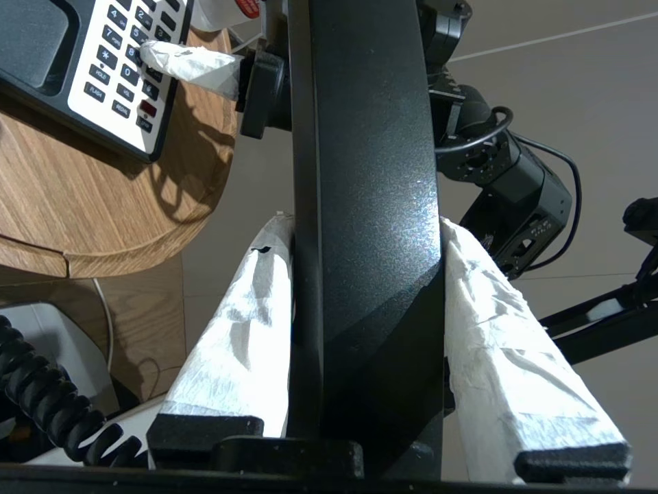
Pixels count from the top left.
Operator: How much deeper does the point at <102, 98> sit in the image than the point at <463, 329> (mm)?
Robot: 209 millimeters.
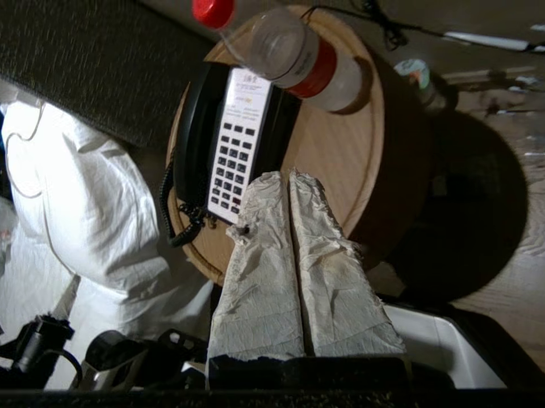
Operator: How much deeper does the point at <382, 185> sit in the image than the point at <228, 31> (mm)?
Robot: 108 millimeters.
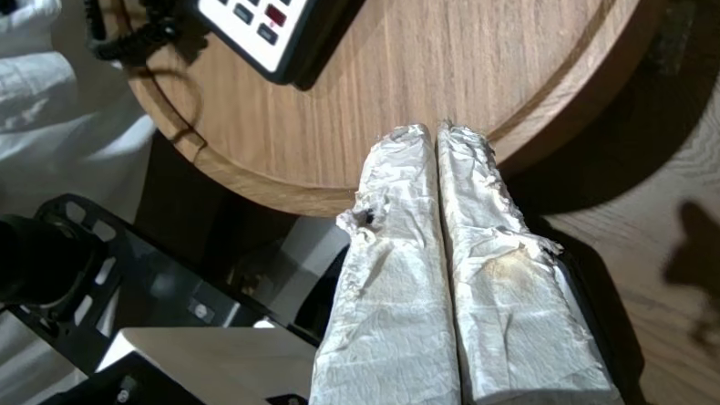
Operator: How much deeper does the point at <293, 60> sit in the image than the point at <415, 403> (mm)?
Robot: 275 millimeters.
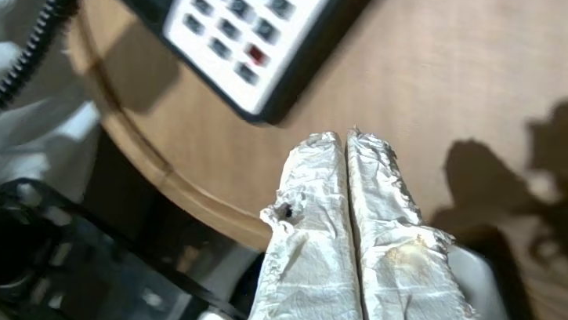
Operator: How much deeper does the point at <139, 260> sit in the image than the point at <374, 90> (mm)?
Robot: 253 millimeters.
